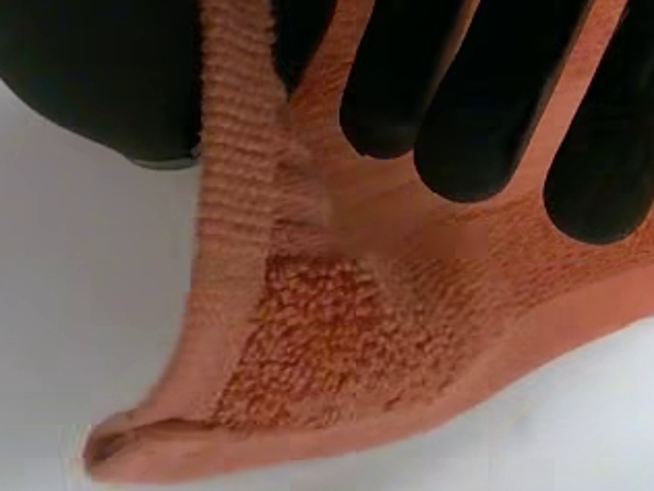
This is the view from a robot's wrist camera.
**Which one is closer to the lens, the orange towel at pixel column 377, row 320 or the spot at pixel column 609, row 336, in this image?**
The orange towel at pixel column 377, row 320

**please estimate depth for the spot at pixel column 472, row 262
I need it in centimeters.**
19.3 centimeters

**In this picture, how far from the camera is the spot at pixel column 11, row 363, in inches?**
6.9 inches

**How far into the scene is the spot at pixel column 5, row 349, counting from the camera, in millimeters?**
175 millimeters

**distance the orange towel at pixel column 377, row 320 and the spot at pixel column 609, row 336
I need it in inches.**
3.3 inches

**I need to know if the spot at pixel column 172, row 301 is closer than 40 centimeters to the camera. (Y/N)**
Y

